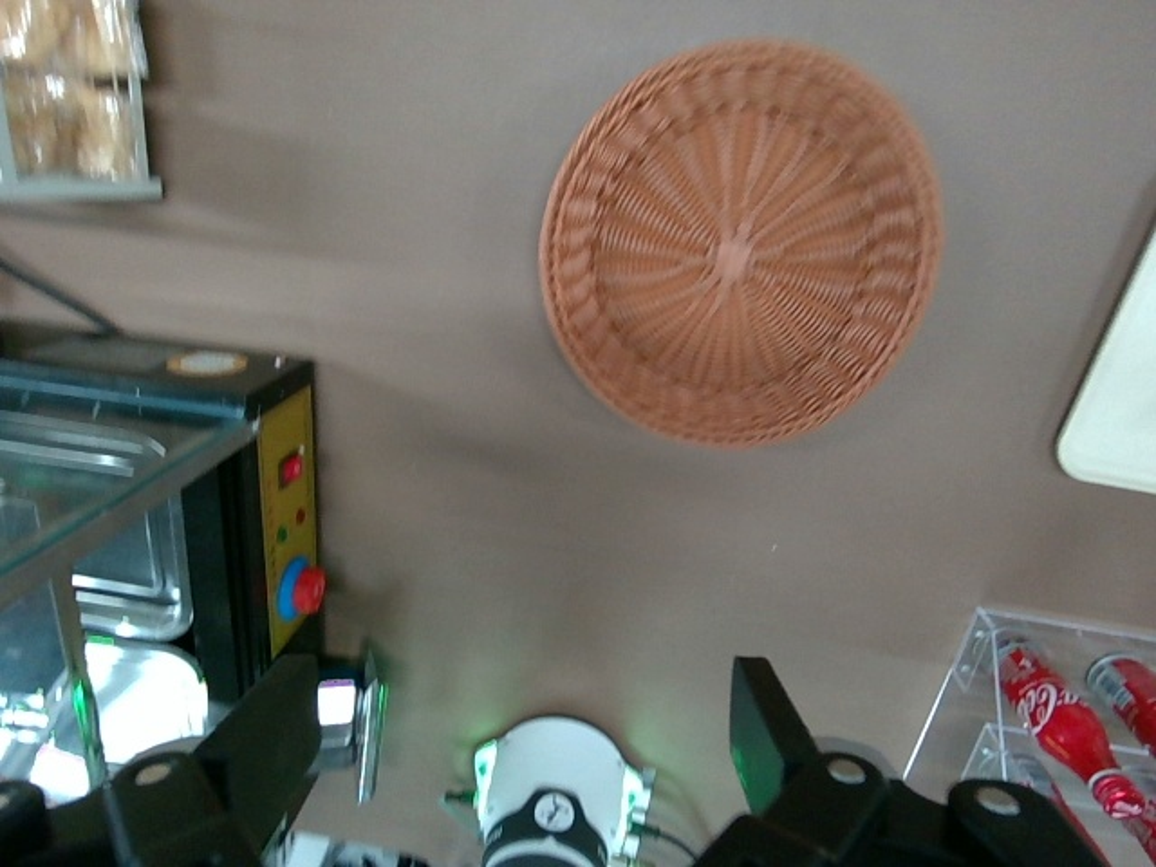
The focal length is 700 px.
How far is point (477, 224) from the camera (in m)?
0.58
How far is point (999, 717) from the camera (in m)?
0.62
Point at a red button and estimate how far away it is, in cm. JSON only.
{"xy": [311, 591], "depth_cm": 63.8}
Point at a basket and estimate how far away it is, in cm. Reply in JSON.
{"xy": [741, 244], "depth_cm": 55.5}
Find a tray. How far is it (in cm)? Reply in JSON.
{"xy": [1118, 425], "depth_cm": 58.7}
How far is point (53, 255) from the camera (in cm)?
61.6
